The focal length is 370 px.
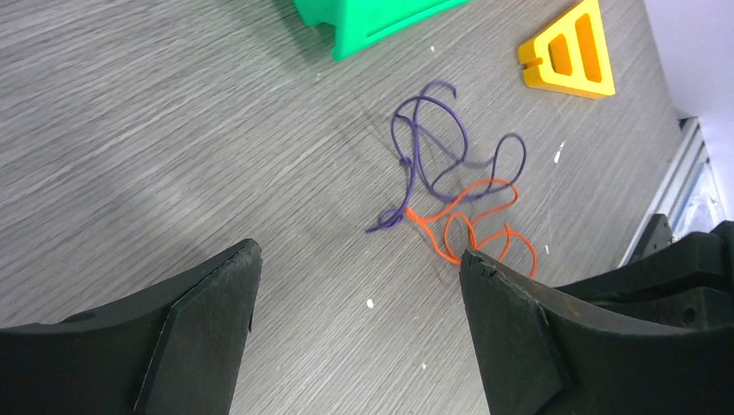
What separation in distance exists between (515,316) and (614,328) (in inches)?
1.25

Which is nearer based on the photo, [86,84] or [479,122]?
[86,84]

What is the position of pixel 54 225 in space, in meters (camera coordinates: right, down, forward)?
(-0.119, 0.007, 0.141)

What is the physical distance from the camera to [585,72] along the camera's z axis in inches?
14.34

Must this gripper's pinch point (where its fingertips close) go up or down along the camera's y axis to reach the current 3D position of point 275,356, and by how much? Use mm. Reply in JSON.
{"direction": "down", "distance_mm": 56}

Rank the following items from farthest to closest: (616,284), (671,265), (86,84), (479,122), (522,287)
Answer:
1. (479,122)
2. (616,284)
3. (671,265)
4. (86,84)
5. (522,287)

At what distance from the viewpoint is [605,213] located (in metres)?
0.383

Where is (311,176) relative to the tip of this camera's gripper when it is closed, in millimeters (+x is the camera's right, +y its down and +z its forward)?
(-27, -35, 52)

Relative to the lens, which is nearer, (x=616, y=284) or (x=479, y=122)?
(x=616, y=284)

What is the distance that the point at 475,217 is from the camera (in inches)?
10.75

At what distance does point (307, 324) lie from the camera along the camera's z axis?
0.649 feet

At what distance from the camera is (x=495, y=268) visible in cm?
11.1

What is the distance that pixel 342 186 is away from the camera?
0.212 meters

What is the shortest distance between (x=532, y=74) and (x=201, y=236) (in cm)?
27.8

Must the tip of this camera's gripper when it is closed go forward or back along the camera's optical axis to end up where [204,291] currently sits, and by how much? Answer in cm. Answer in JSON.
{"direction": "back", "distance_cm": 5.3}

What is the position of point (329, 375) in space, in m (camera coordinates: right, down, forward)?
(-0.021, 0.092, 0.204)

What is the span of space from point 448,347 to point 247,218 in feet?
0.531

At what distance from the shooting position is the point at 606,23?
0.397 m

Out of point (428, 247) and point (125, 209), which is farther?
point (428, 247)

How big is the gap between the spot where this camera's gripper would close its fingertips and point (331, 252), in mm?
60

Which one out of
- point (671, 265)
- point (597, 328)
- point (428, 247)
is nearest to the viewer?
point (597, 328)

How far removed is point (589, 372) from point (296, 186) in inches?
6.20

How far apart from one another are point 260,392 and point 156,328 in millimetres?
127

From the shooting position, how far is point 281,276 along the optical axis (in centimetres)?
19.0

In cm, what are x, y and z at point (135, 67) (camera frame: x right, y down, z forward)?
(-9.8, -6.0, 15.7)

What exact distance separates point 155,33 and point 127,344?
0.486ft

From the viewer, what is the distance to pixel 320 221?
0.669 ft
